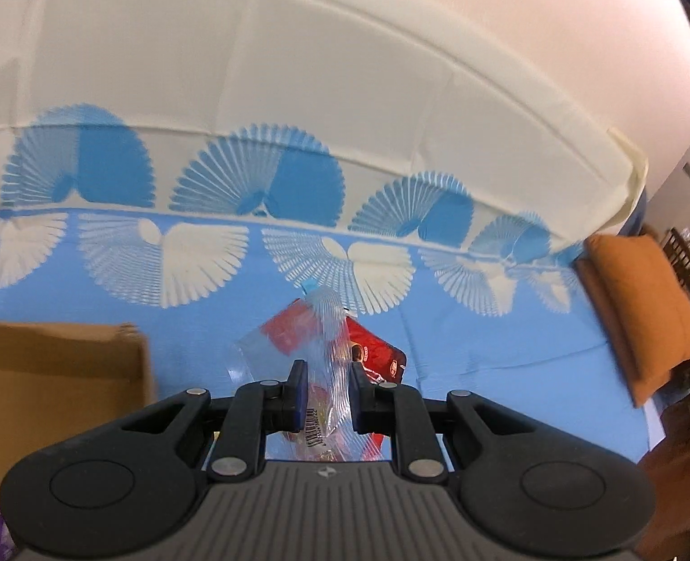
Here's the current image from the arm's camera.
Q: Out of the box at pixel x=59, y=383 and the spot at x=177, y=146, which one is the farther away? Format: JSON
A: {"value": "spot at x=177, y=146"}
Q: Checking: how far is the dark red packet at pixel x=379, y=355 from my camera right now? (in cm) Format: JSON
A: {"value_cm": 45.7}
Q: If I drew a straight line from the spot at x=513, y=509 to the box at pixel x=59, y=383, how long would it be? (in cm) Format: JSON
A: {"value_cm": 39.5}
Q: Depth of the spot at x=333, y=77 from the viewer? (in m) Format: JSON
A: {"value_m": 0.396}
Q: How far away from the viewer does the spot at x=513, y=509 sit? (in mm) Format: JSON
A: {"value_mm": 45}
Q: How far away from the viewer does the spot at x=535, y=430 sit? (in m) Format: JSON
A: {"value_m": 0.068}
